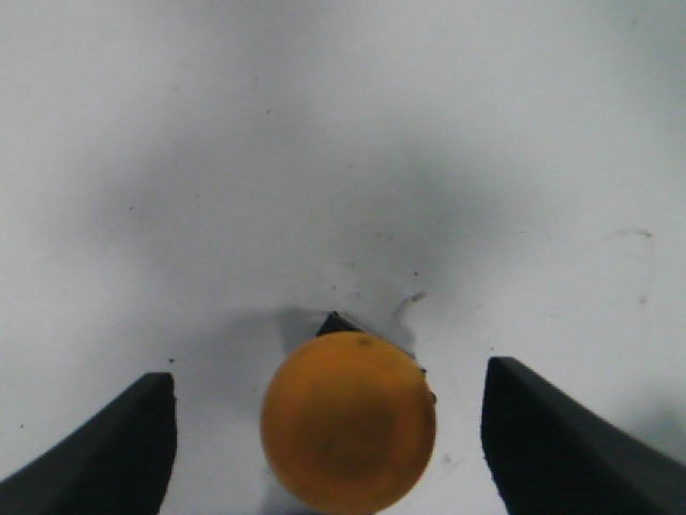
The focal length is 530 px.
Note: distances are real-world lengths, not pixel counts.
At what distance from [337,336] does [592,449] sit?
0.186 feet

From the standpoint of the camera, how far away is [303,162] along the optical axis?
197mm

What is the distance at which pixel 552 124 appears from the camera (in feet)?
0.63

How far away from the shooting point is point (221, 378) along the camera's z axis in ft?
0.64

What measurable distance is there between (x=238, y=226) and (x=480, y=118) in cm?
9.8

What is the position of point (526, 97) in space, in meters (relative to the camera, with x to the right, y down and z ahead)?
(0.067, -0.051, 0.194)

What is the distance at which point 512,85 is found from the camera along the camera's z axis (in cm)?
19.4

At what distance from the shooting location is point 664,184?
189 millimetres

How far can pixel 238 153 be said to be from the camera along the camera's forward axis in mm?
199

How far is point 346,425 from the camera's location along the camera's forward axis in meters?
0.11

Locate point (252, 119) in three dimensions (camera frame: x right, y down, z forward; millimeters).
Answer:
(-34, -44, 200)

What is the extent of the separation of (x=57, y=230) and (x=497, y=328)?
0.17m

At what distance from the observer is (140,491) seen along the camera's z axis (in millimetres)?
98

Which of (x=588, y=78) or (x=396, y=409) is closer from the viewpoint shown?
(x=396, y=409)

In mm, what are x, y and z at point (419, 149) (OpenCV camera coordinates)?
(28, -32, 195)

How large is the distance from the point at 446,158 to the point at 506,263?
44 millimetres

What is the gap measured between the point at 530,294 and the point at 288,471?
113 mm

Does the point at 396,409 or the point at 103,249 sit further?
the point at 103,249

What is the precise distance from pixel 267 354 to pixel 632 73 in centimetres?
16.7

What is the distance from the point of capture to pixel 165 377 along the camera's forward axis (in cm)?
11.3

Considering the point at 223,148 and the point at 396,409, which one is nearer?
the point at 396,409
